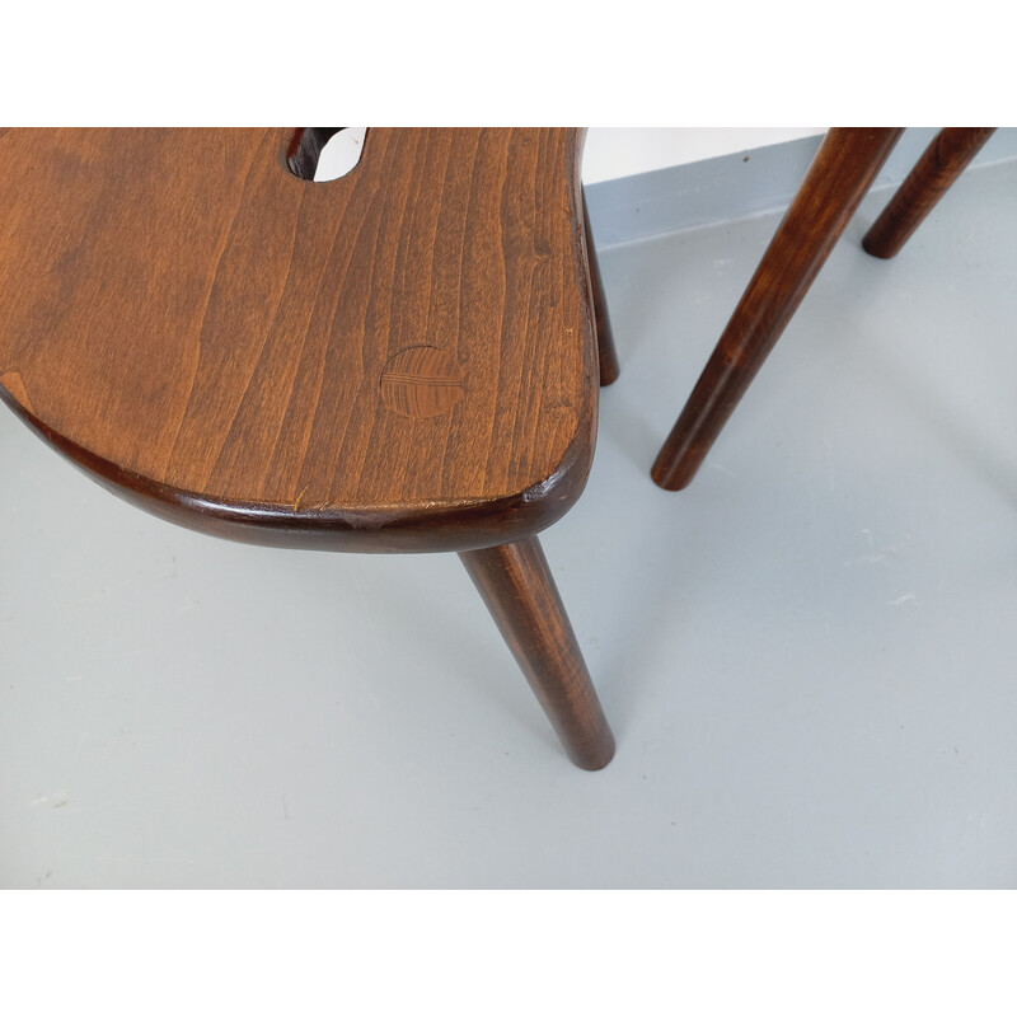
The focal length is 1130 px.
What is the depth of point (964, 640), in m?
0.791
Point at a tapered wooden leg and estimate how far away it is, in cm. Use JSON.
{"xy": [774, 290], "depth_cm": 68.3}
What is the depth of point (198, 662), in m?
0.845
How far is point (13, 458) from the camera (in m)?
0.953
